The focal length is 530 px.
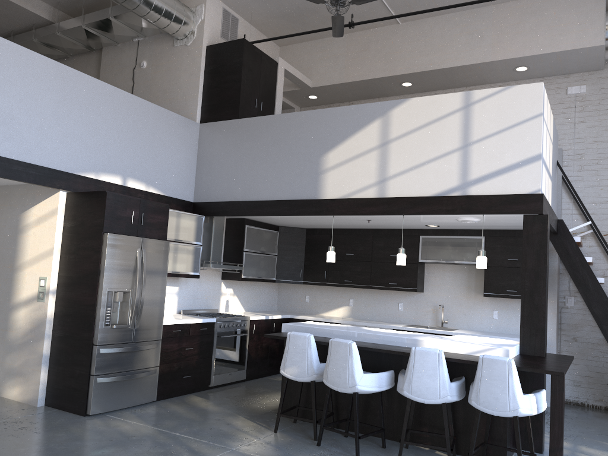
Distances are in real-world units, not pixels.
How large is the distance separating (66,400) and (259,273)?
3435mm

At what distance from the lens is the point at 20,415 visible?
16.1 feet

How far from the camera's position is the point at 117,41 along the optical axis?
26.7 ft

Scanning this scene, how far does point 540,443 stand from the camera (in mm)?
4794

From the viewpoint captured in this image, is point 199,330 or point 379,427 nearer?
point 379,427

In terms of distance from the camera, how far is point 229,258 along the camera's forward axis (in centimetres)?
772

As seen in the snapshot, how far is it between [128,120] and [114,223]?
1.54 m

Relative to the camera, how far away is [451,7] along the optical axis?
6.37 meters

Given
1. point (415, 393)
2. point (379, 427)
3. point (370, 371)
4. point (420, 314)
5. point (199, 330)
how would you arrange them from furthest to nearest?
point (420, 314)
point (199, 330)
point (370, 371)
point (379, 427)
point (415, 393)

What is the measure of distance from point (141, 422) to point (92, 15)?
582cm

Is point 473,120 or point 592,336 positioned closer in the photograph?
point 473,120

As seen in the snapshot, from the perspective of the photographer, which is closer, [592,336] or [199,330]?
[199,330]

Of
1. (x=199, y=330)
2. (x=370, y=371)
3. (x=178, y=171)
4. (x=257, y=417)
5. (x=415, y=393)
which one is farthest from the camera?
(x=178, y=171)

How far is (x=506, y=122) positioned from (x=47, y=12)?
7023 mm

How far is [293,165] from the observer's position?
645cm

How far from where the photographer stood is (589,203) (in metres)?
7.23

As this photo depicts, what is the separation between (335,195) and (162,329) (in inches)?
97.0

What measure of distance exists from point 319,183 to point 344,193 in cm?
35

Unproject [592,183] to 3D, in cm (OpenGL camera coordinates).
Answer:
(397, 72, -723)

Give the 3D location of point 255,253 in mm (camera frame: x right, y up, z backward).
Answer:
(-732, -264, -7868)

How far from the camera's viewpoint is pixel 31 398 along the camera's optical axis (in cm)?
533

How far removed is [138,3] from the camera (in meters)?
6.68

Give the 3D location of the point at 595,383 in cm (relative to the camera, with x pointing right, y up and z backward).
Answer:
(386, -196, -697)
